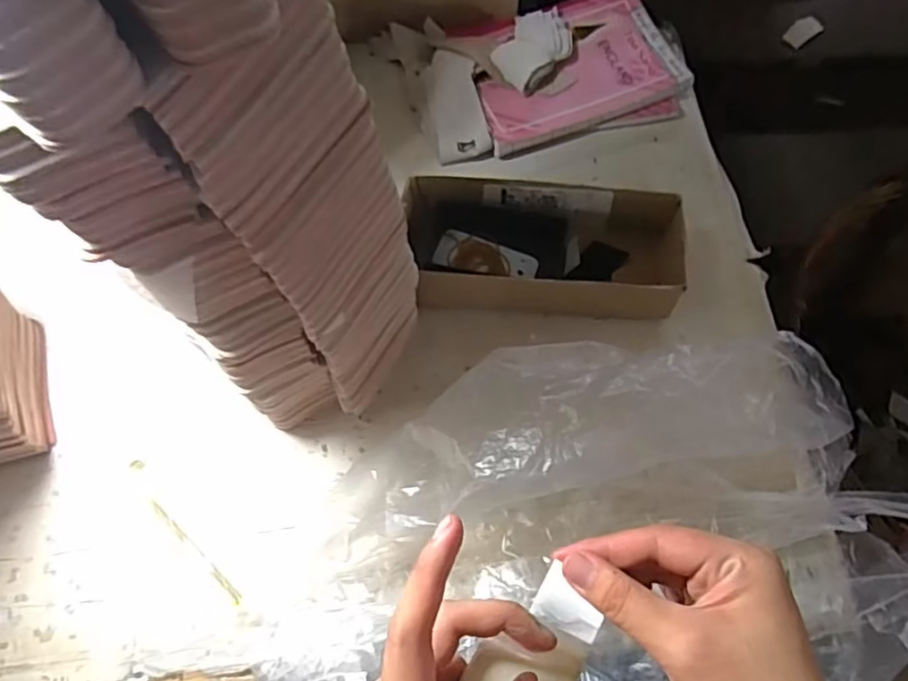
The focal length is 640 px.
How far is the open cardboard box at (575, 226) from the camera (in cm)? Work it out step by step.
Endpoints: (409, 240), (686, 256)
Real size ~ 27.4 cm
Apparent size = sqrt((686 - 409)**2 + (256 - 240)**2) = 277 px
Distance = focal length * real size / apparent size = 640 * 27.4 / 277 = 63.3 cm
